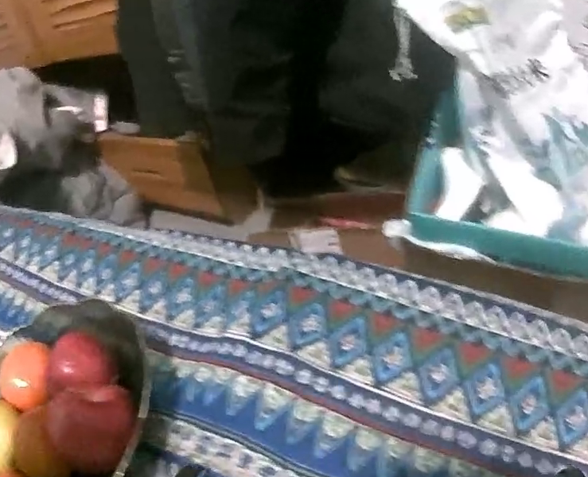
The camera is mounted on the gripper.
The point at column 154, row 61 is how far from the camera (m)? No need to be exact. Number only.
0.68
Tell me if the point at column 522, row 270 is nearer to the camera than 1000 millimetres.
Yep.
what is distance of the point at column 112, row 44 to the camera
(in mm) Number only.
812
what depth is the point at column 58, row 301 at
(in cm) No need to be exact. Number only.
51
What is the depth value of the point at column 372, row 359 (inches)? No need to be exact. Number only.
14
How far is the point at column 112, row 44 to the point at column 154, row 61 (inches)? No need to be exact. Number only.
8
